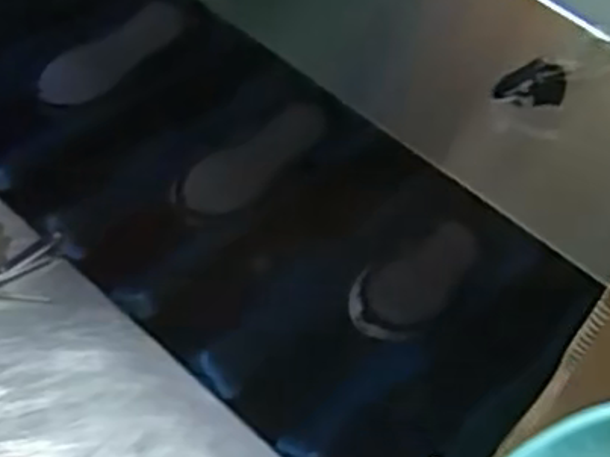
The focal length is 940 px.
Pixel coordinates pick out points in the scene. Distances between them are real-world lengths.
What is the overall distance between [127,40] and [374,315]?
399 mm

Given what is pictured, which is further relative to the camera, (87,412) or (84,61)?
(84,61)

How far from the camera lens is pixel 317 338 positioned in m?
0.734

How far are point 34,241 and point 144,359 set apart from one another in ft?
0.455

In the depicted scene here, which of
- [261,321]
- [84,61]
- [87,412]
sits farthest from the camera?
[84,61]

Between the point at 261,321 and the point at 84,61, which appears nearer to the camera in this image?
the point at 261,321

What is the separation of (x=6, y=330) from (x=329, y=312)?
24.8cm

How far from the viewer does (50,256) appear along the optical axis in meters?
0.727

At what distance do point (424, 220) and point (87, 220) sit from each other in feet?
0.983

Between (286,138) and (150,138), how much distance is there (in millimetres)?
142

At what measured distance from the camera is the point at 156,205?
82.5cm

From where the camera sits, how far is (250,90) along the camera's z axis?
0.931m

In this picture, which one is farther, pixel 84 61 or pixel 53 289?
pixel 84 61

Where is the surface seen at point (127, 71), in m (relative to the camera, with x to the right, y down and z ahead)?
(-0.177, -0.156, 0.929)

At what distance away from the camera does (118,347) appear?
689 millimetres

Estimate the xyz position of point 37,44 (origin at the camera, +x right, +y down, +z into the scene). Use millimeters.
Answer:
(-266, -182, 921)

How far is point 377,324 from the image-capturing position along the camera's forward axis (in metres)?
0.728

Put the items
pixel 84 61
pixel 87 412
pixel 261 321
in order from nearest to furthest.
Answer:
1. pixel 87 412
2. pixel 261 321
3. pixel 84 61

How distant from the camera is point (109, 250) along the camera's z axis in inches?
31.26

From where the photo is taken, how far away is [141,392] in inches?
26.33

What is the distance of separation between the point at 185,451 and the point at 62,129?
384 millimetres

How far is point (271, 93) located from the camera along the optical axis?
3.022 feet

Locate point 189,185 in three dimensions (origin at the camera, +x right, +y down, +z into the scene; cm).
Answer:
(-10.2, -3.8, 82.5)
